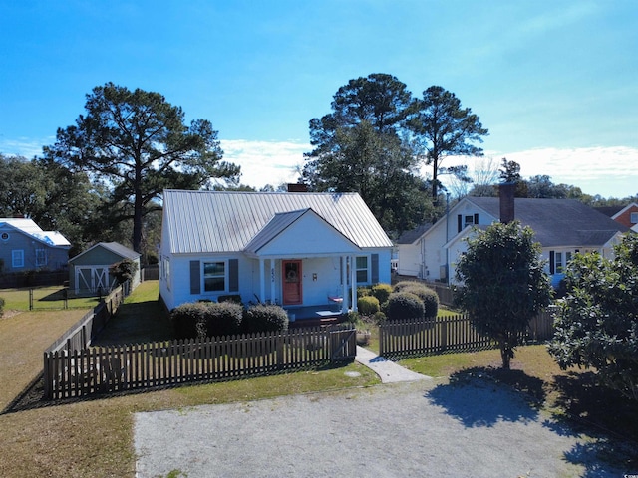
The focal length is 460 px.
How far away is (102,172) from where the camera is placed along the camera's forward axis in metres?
44.8

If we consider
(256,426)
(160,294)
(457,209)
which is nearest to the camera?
(256,426)

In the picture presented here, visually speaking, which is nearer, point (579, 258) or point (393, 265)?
point (579, 258)

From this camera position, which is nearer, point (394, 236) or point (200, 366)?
point (200, 366)

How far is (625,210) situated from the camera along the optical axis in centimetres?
5228

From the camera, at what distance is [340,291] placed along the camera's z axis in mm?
21875

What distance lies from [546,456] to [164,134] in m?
43.8

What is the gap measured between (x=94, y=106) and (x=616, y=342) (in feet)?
148

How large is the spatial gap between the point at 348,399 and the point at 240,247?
1152cm

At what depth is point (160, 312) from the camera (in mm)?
23438

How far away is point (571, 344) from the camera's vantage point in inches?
371

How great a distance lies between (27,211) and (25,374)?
50.0 m

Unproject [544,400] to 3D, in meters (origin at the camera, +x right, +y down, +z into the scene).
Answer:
(5.07, 3.64, 10.31)

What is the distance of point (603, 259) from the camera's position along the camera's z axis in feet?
32.1

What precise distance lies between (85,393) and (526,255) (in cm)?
1164

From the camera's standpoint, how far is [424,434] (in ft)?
27.6

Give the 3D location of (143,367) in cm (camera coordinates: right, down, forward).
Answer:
(-433, 318, 1130)

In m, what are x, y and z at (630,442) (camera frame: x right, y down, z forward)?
(5.50, 3.60, 8.11)

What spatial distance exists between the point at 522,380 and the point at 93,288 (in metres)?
31.0

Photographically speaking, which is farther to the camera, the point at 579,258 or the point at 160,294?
the point at 160,294

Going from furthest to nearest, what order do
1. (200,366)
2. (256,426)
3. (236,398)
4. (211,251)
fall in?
(211,251) > (200,366) > (236,398) > (256,426)

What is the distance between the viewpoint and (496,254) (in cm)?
1238

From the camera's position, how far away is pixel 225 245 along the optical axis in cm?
2042
